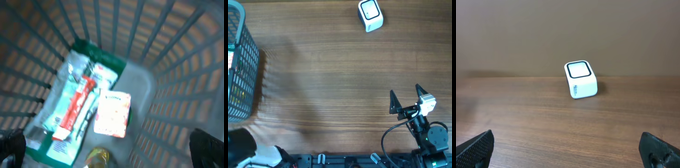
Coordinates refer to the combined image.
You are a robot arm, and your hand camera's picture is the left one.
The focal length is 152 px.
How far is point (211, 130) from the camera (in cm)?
13.9
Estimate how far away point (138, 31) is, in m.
0.257
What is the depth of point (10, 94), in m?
0.251
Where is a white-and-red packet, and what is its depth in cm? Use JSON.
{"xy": [111, 113], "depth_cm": 24.7}
